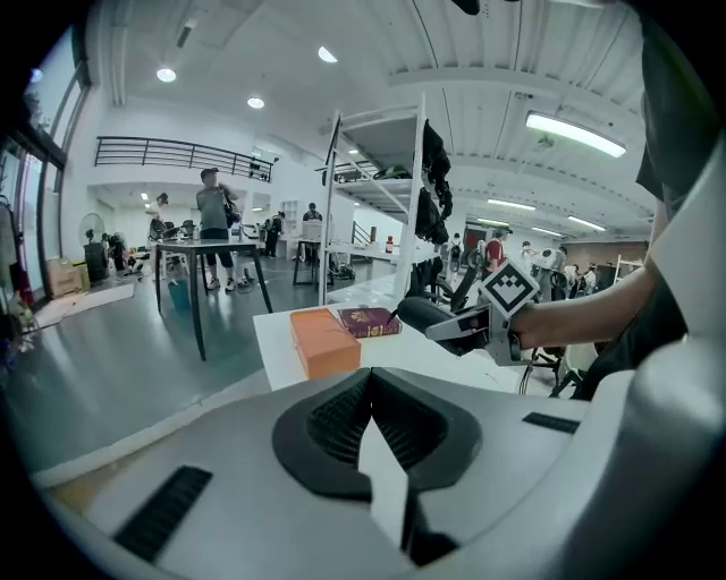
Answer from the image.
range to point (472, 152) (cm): 231.9
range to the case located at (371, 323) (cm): 61.8
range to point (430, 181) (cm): 112.7
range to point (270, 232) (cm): 426.2
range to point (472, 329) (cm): 24.4
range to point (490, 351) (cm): 23.0
